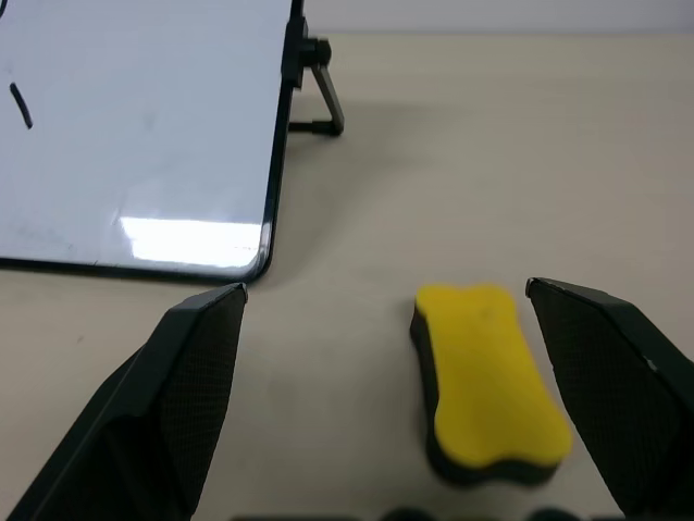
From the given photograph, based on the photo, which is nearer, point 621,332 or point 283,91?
point 621,332

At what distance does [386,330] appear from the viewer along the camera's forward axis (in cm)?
17.5

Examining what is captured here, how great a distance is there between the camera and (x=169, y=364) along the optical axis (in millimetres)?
64

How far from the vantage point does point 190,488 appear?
6.9 centimetres

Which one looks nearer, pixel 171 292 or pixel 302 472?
pixel 302 472

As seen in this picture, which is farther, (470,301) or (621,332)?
(470,301)

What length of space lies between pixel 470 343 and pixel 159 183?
0.159 m

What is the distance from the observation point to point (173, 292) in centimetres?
19.8

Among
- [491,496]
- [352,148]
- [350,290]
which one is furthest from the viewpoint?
[352,148]

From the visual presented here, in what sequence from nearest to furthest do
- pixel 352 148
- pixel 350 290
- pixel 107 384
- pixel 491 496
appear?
pixel 107 384 < pixel 491 496 < pixel 350 290 < pixel 352 148

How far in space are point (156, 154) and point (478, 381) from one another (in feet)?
0.581

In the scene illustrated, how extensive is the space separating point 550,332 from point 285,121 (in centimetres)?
16.0

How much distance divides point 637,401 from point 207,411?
0.072 m

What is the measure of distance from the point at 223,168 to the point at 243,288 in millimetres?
118

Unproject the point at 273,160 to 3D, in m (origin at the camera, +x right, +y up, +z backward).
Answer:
(-0.035, 0.048, -0.205)

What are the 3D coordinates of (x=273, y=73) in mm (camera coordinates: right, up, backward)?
(-37, 94, -213)

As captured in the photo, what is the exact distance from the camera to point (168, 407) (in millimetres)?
62

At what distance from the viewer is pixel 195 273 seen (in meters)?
0.195

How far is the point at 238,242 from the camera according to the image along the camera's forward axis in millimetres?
196

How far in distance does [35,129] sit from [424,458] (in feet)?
0.778

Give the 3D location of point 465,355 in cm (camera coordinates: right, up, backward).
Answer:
(4.0, -3.2, -14.7)

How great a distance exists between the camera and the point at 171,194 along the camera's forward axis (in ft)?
0.668

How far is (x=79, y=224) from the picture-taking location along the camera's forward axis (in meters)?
0.204
